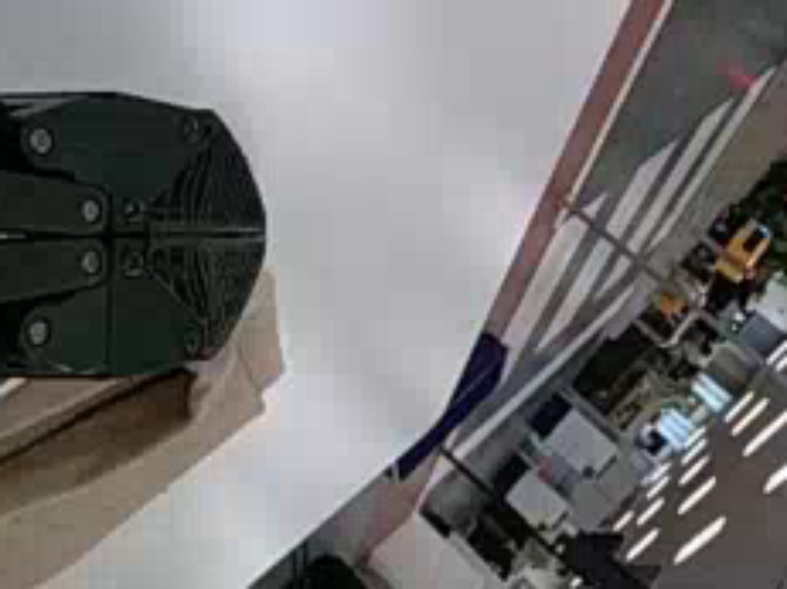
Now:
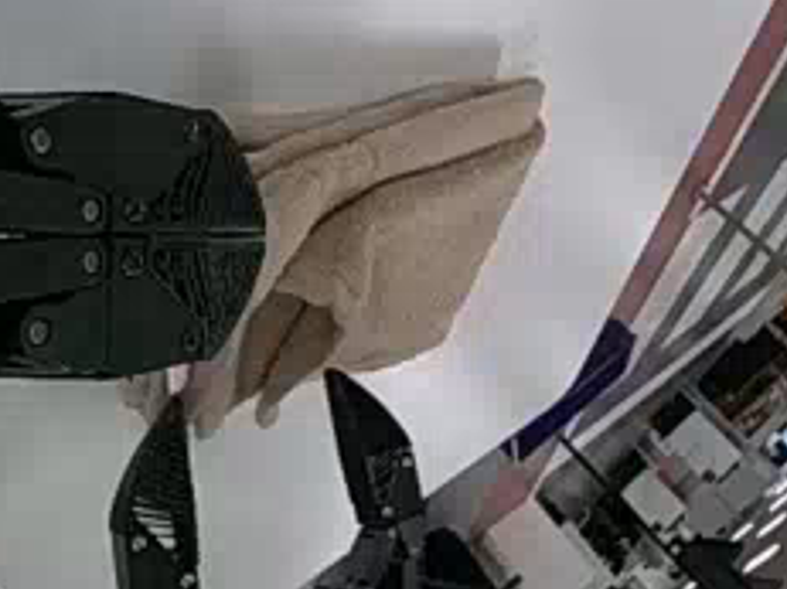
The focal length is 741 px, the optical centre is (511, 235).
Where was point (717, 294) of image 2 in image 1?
[585, 296]
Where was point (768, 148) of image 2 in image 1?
[625, 154]
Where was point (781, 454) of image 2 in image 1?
[655, 443]
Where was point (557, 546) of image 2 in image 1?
[444, 558]
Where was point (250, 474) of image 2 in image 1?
[118, 546]
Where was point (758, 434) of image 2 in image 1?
[632, 426]
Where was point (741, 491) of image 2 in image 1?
[619, 483]
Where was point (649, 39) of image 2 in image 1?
[495, 98]
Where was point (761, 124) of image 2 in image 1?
[617, 133]
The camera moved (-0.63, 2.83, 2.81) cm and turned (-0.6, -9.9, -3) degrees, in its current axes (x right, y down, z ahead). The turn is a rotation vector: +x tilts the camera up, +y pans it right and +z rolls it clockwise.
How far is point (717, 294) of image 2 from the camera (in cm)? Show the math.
In image 1: (585, 296)
Lens distortion: small
Corrected for the turn = (585, 296) rotated by (0.6, 9.9, 3) degrees = (714, 297)
Shift in x = 714 - 717 = -3 px, too small to triangulate
Estimated depth ≈ 586.6 cm
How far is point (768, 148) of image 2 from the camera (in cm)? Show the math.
In image 1: (625, 154)
Lens distortion: small
Corrected for the turn = (625, 154) rotated by (0.6, 9.9, 3) degrees = (766, 152)
Shift in y = 152 - 148 = 4 px, too small to triangulate
Estimated depth ≈ 397.8 cm
